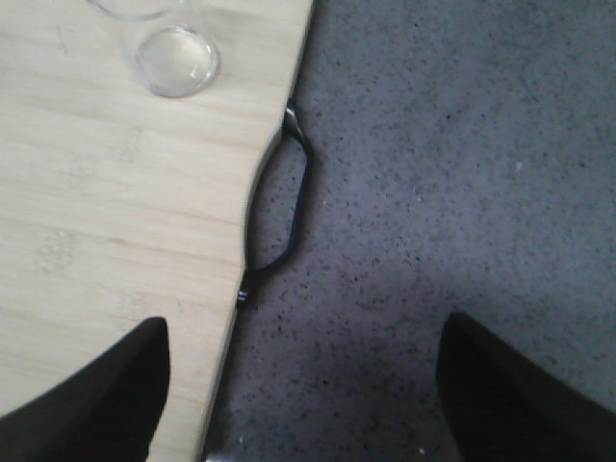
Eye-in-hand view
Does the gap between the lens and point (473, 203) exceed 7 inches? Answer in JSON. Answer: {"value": true}
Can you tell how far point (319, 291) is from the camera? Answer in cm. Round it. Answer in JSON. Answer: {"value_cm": 23}
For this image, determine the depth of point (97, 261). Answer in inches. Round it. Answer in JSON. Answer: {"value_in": 8}
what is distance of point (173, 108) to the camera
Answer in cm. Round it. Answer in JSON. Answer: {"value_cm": 24}
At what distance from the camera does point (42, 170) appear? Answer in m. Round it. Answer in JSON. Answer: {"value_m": 0.23}
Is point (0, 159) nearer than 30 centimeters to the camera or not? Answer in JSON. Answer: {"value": true}
